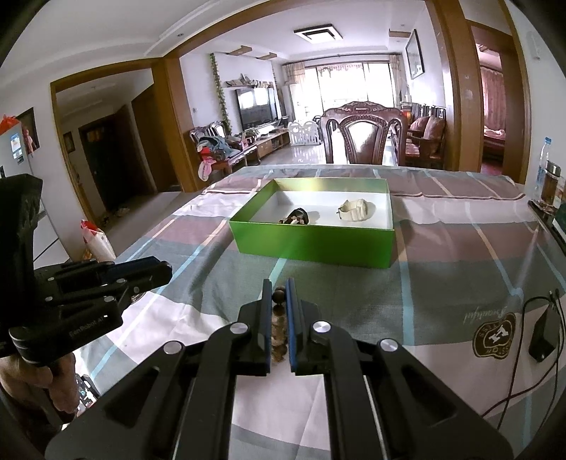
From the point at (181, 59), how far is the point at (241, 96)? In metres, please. roughly 1.63 m
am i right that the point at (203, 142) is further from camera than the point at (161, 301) yes
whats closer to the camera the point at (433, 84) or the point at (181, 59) the point at (433, 84)
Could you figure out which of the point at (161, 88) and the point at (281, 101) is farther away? the point at (281, 101)
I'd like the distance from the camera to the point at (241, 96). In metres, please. roughly 3.91 m
